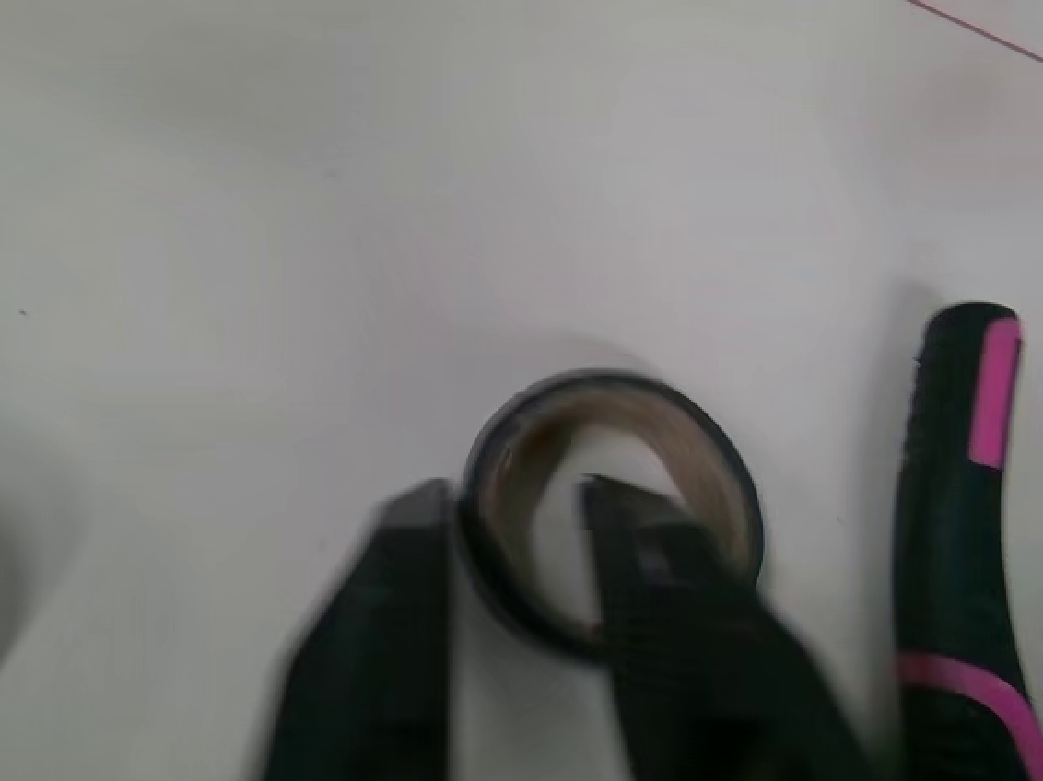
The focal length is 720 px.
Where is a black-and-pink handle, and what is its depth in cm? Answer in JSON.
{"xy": [957, 551], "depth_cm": 9.9}
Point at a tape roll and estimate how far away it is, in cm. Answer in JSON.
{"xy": [712, 461], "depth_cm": 10.2}
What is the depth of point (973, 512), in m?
0.101
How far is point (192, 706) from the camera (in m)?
0.092
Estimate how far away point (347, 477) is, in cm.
10.3
